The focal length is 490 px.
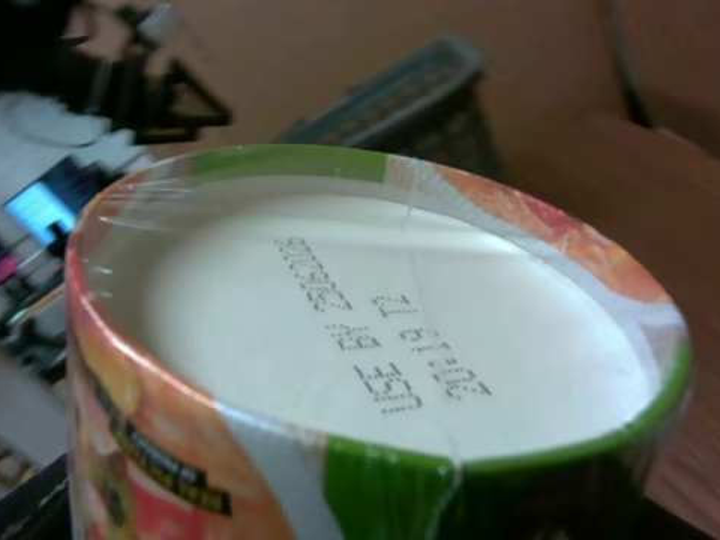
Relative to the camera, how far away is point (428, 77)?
1.978 ft

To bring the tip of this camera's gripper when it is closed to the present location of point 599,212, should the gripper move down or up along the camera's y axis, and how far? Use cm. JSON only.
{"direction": "up", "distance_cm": 11.5}

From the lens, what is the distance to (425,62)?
1.948 ft

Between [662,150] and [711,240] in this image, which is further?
[662,150]

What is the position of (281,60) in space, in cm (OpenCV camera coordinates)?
(-12.0, -31.8, 72.8)

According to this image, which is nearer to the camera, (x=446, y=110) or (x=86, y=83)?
(x=86, y=83)

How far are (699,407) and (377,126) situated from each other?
0.387 meters

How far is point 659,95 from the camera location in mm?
742

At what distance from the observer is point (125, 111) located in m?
0.432

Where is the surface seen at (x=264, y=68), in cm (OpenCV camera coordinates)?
(-14.5, -30.6, 72.7)

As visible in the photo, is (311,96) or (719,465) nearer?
(719,465)

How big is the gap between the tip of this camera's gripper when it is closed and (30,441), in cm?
45.9

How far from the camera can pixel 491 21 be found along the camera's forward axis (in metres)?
0.784

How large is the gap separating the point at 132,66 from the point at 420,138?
292 mm

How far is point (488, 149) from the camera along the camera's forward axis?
547 millimetres

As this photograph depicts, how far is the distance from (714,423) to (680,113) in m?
0.490

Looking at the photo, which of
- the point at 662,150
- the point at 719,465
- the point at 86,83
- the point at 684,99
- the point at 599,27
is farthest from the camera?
the point at 599,27

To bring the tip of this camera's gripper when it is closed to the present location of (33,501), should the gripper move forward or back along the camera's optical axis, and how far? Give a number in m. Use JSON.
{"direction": "back", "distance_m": 0.034}

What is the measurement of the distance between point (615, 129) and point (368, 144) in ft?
1.814

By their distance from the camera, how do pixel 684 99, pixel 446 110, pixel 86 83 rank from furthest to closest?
pixel 684 99 > pixel 446 110 > pixel 86 83

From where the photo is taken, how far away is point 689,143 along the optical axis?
0.722 m

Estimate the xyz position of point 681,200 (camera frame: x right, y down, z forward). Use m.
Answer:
(0.401, -0.087, 0.635)

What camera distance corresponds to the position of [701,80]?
645 millimetres

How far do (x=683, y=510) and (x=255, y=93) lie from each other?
70.5 cm

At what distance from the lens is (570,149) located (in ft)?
2.864

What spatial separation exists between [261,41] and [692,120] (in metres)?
0.616

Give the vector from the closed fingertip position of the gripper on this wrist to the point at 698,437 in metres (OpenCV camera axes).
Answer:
(0.275, 0.099, 0.310)
